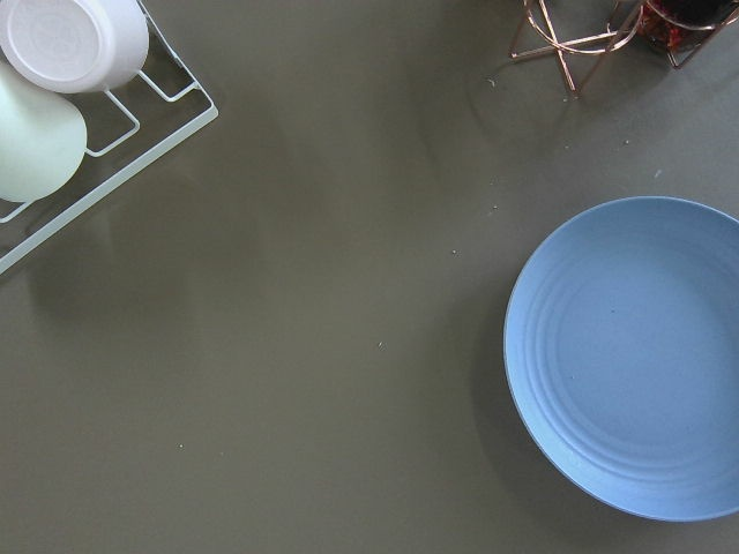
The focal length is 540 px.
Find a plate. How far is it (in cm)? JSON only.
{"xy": [621, 317], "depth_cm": 40.2}
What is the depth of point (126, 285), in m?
0.414
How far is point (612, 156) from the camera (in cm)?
42.9
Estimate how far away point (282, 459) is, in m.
0.389
